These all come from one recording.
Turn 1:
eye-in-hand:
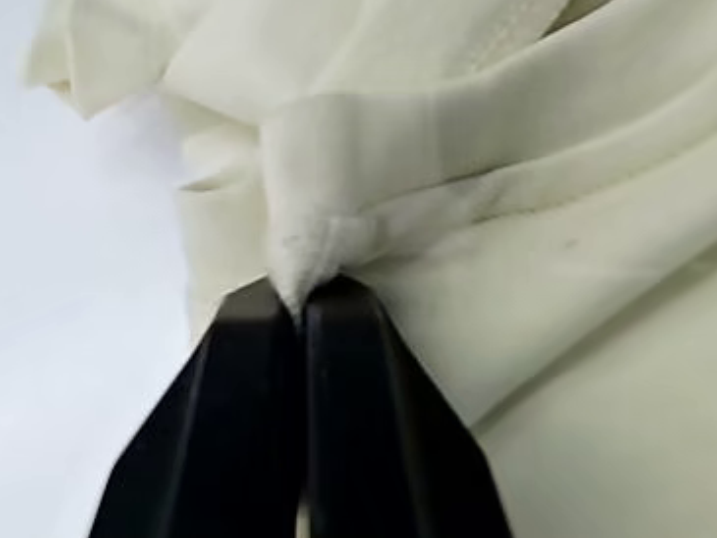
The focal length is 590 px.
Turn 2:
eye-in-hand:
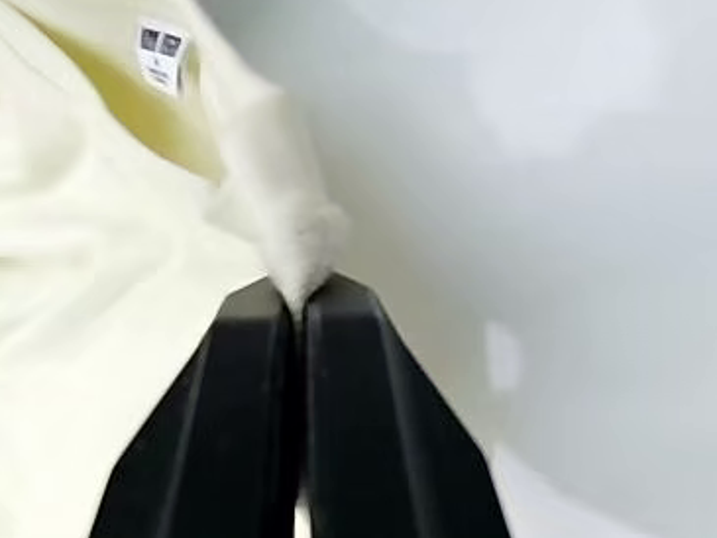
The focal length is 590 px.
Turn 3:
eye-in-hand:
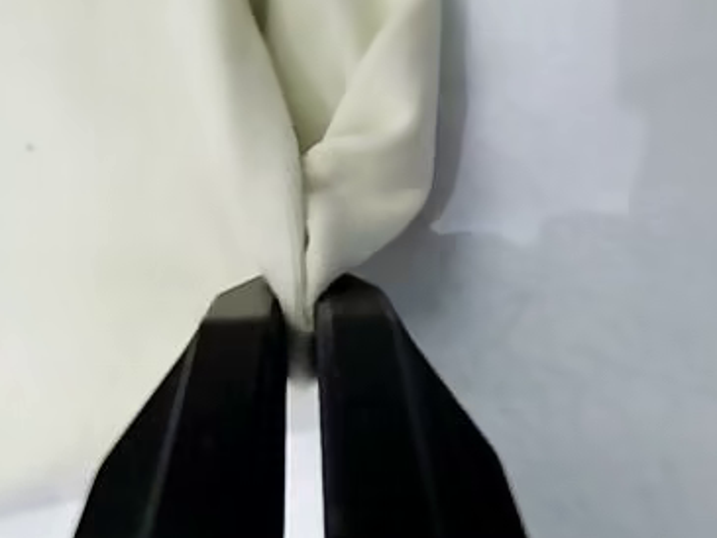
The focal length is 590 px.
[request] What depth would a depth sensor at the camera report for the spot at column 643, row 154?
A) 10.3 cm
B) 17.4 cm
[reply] A)
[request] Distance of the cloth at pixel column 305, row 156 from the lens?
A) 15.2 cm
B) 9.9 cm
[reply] B)
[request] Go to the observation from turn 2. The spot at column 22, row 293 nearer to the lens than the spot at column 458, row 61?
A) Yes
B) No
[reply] B)
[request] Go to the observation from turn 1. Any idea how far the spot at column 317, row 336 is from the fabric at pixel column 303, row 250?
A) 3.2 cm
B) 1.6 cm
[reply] B)
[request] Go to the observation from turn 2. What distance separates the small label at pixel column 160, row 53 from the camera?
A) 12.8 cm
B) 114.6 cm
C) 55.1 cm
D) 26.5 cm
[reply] A)
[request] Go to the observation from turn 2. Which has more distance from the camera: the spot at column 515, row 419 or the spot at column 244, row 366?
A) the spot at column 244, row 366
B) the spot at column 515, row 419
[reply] B)
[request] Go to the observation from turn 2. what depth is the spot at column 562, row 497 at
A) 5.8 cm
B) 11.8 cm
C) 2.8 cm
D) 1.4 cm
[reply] B)
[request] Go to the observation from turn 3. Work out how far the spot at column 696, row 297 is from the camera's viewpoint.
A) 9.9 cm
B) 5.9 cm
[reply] A)
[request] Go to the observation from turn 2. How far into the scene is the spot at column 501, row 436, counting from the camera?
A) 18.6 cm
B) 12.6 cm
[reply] B)
